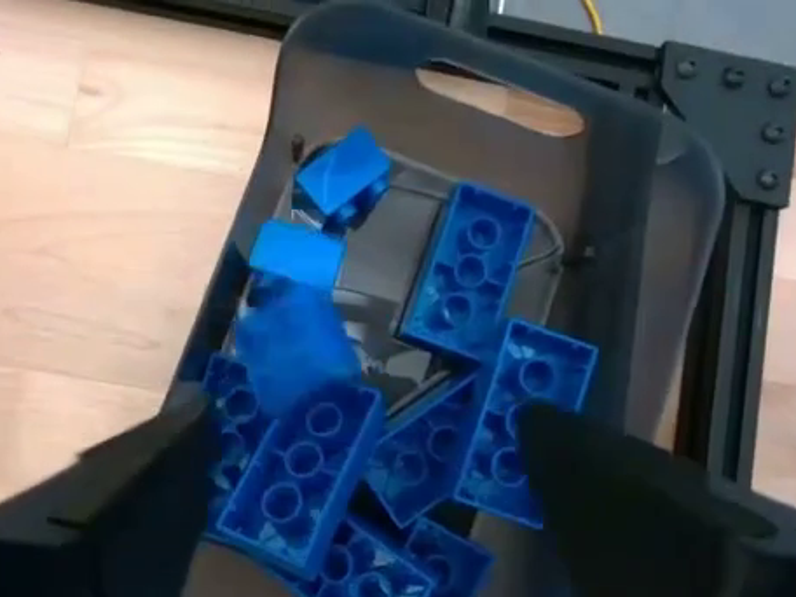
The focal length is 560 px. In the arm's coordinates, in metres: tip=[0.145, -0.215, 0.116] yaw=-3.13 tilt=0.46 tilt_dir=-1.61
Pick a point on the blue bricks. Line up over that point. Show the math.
Blue bricks: pixel (337, 472)
Spot straight below the gripper: (349, 397)
Error right in the image: about -0.004 m
Error up in the image: about -0.024 m
Image right, in the arm's axes = (cos(yaw), sin(yaw)) = (cos(-3.13), sin(-3.13)) = (-1.000, -0.012)
Image up, in the arm's axes = (-sin(yaw), cos(yaw)) = (0.012, -1.000)
Move = error right * image right + error up * image up = -0.004 * (-1.000, -0.012) + (-0.024) * (0.012, -1.000) = (0.004, 0.024) m
Goal = tip + move = (0.145, -0.215) + (0.004, 0.024) = (0.149, -0.191) m
Distance to move = sqrt(0.004^2 + 0.024^2) = 0.024 m
Lined up before the move (within 0.02 m)? 0.024 >= 0.02, so no
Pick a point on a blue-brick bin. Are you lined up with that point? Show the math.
Blue-brick bin: pixel (669, 208)
Spot straight below the gripper: (349, 397)
Error right in the image: about 0.118 m
Error up in the image: about 0.068 m
Image right, in the arm's axes = (cos(yaw), sin(yaw)) = (cos(-3.13), sin(-3.13)) = (-1.000, -0.012)
Image up, in the arm's axes = (-sin(yaw), cos(yaw)) = (0.012, -1.000)
Move = error right * image right + error up * image up = 0.118 * (-1.000, -0.012) + 0.068 * (0.012, -1.000) = (-0.117, -0.069) m
Goal = tip + move = (0.145, -0.215) + (-0.117, -0.069) = (0.028, -0.284) m
Distance to move = sqrt((-0.117)^2 + (-0.069)^2) = 0.136 m
Lined up (within 0.02 m)? 0.136 >= 0.02, so no
